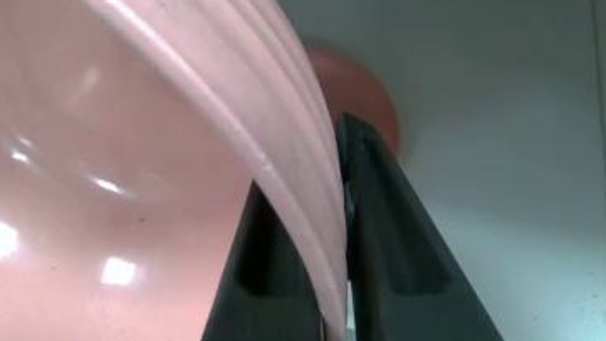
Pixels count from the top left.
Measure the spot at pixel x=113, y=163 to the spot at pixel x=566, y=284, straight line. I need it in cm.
Approx. 24.8 centimeters.
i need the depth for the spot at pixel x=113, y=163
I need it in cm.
Approx. 15.6 centimeters.
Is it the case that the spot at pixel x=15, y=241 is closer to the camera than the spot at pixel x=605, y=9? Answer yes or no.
Yes.
